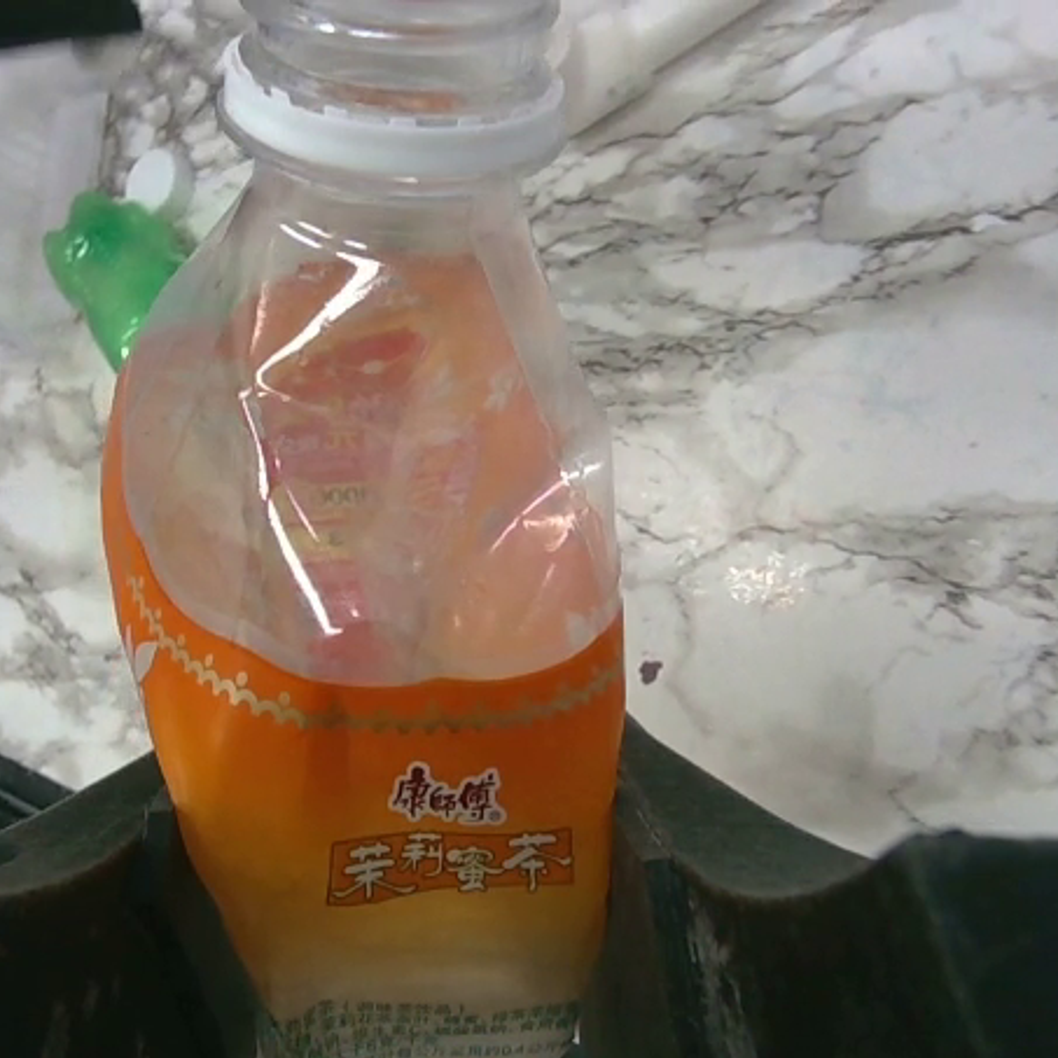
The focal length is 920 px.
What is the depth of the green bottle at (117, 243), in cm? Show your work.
True size ≈ 6.3 cm
Opposite edges: (77, 310), (141, 206)
Size in the image = √((141 − 77)² + (310 − 206)²) = 122 px
Depth = focal length × true size / size in the image = 920 × 6.3 / 122 = 47.5 cm
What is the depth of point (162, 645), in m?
0.089
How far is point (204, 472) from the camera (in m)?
0.090
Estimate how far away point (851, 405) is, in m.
0.313
